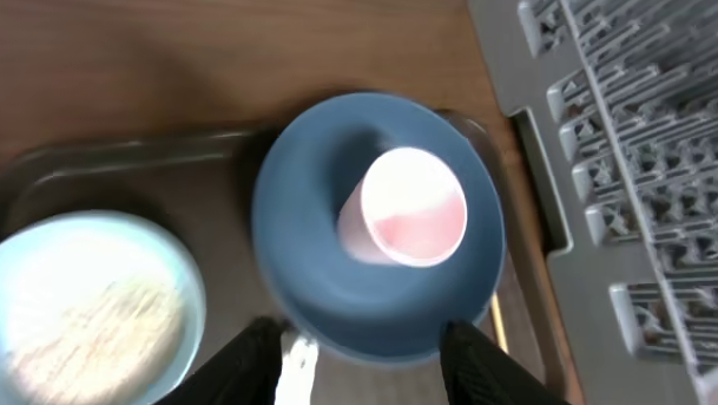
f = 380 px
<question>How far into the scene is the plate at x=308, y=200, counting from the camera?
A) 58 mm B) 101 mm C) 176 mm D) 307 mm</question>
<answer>D)</answer>
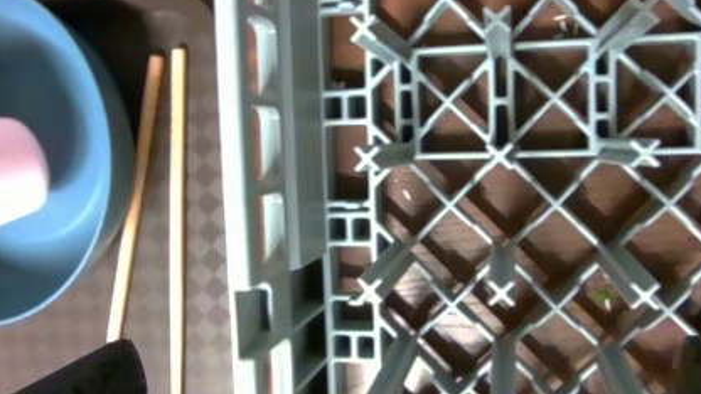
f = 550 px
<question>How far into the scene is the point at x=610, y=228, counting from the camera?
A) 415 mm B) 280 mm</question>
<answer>B)</answer>
